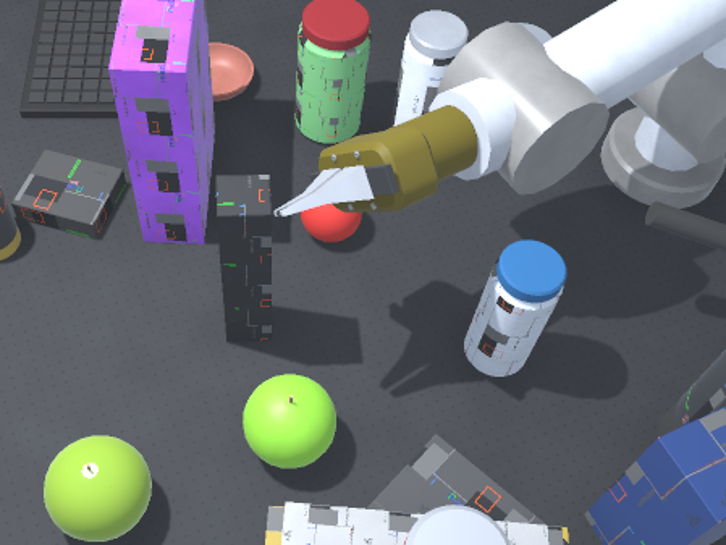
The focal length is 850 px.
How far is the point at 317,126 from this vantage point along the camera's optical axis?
3.048 ft

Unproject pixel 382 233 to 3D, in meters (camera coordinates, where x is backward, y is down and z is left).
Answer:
(-0.891, -0.040, -0.020)

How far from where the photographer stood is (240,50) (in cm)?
99.2

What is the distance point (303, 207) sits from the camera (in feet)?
2.016

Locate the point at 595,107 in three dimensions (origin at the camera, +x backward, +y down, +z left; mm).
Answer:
(-684, -129, -182)

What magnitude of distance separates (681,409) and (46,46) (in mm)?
780

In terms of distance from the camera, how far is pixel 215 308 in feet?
2.690

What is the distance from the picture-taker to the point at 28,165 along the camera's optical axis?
0.898 m

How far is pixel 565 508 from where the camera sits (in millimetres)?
738

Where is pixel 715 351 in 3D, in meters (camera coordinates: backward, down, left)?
(-0.846, 0.078, -0.345)

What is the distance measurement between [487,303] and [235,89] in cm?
42.6

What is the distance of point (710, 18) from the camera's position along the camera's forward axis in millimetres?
722

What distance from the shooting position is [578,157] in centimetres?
73.6

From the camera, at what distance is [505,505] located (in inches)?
26.10
